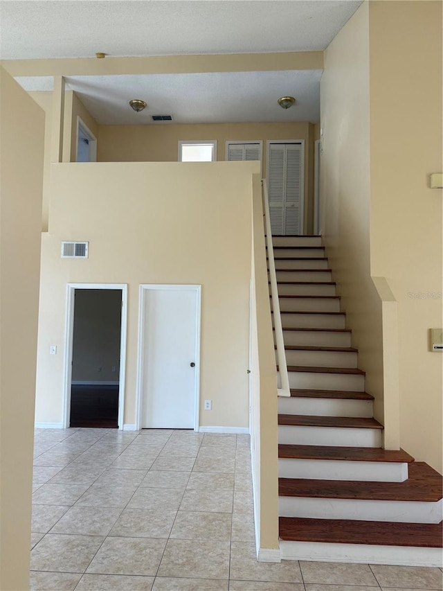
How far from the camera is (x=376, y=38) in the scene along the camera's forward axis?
12.4 feet

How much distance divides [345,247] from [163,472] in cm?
297

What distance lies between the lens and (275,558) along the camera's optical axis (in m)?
2.45

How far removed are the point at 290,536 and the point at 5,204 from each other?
8.13 feet

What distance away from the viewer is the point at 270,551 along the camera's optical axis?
2.46 metres

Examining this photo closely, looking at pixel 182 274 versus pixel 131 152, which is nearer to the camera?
pixel 182 274

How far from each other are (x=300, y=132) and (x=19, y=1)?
4545 mm

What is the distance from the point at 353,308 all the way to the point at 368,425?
1.22 metres

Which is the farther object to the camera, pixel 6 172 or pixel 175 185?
pixel 175 185

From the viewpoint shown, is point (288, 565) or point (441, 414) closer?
point (288, 565)

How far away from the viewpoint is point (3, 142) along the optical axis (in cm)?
170

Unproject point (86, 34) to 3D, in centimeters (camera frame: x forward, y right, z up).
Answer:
(512, -174, 334)

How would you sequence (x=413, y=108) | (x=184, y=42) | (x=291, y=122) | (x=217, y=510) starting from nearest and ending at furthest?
(x=217, y=510)
(x=413, y=108)
(x=184, y=42)
(x=291, y=122)

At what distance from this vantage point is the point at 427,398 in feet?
11.8

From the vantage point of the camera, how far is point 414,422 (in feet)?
11.7

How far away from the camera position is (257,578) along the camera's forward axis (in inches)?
90.7

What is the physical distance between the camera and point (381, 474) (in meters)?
2.92

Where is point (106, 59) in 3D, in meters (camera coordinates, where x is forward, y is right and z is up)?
(5.66, -1.64, 3.35)

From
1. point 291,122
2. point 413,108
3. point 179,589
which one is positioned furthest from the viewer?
point 291,122

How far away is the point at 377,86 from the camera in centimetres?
371

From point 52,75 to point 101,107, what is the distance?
40.4 inches

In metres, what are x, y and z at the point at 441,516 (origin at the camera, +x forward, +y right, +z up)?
(2.73, 1.51, -1.52)

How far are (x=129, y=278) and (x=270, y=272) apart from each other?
2434 millimetres
